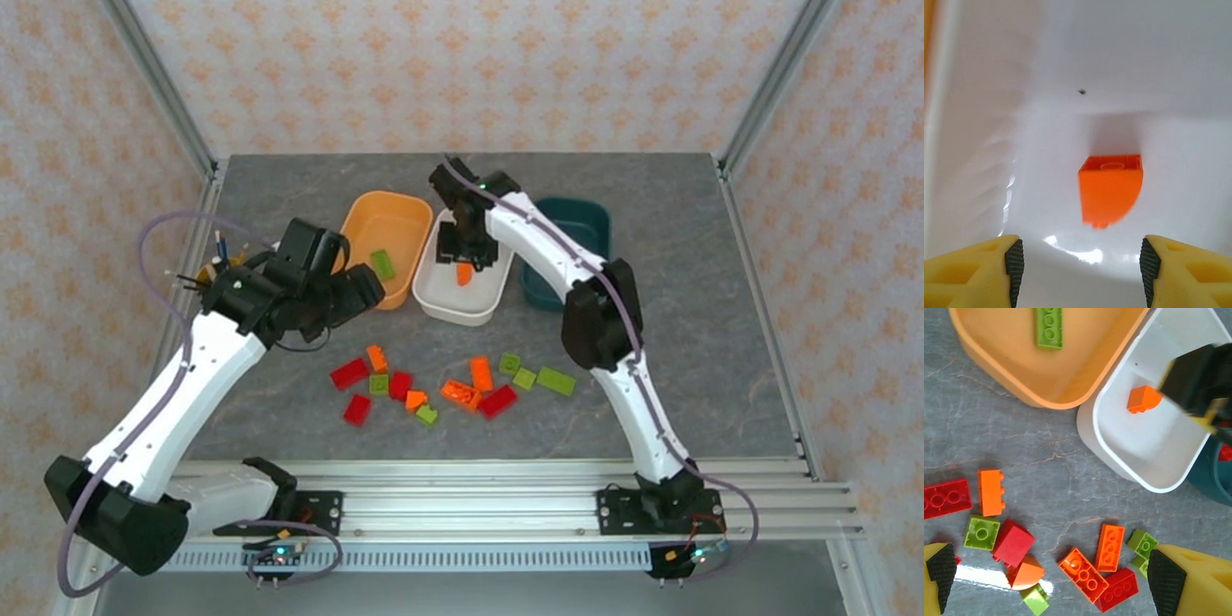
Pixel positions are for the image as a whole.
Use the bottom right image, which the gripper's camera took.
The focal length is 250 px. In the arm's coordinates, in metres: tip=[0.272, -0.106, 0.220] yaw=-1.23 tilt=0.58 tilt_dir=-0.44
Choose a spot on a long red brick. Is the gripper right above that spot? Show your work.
Long red brick: at (935, 500)
Going straight down, the gripper lands at: (977, 487)
Gap right in the image ~ -0.043 m
Gap up in the image ~ -0.010 m
Image right, in the arm's axes = (cos(yaw), sin(yaw)) = (cos(-1.23), sin(-1.23)) = (0.334, -0.942)
Image up, in the arm's axes = (-sin(yaw), cos(yaw)) = (0.942, 0.334)
Move = gap right * image right + gap up * image up = -0.043 * (0.334, -0.942) + (-0.010) * (0.942, 0.334) = (-0.024, 0.037) m
New position = tip + move = (0.272, -0.106) + (-0.024, 0.037) = (0.248, -0.069) m
Length of the move = sqrt((-0.024)**2 + 0.037**2) = 0.044 m
Lined up (within 0.02 m)? 0.044 >= 0.02, so no
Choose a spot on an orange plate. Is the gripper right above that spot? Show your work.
Orange plate: at (1084, 575)
Going straight down, the gripper lands at: (977, 487)
Gap right in the image ~ 0.128 m
Gap up in the image ~ -0.122 m
Image right, in the arm's axes = (cos(yaw), sin(yaw)) = (cos(-1.23), sin(-1.23)) = (0.334, -0.942)
Image up, in the arm's axes = (-sin(yaw), cos(yaw)) = (0.942, 0.334)
Move = gap right * image right + gap up * image up = 0.128 * (0.334, -0.942) + (-0.122) * (0.942, 0.334) = (-0.072, -0.161) m
New position = tip + move = (0.272, -0.106) + (-0.072, -0.161) = (0.200, -0.267) m
Length of the move = sqrt((-0.072)**2 + (-0.161)**2) = 0.176 m
Lined up (within 0.02 m)? 0.176 >= 0.02, so no
